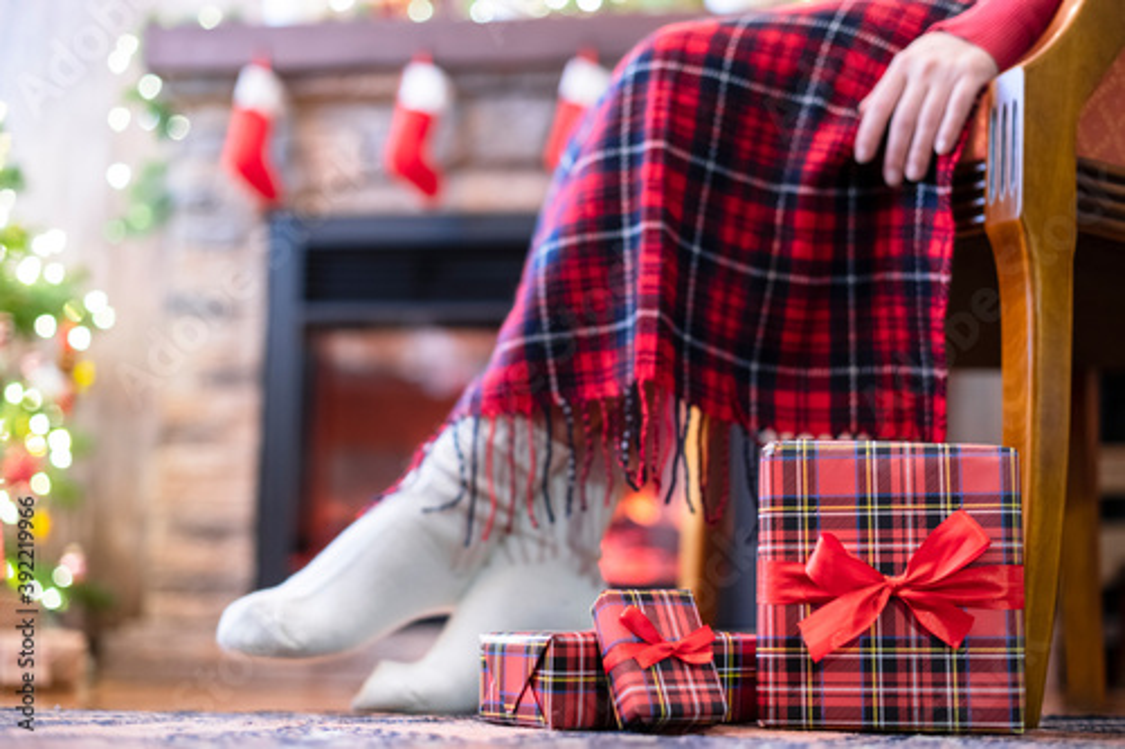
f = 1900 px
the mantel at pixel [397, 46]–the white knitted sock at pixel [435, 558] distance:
1.42 m
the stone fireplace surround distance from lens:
3.02 m
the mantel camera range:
2.94 m
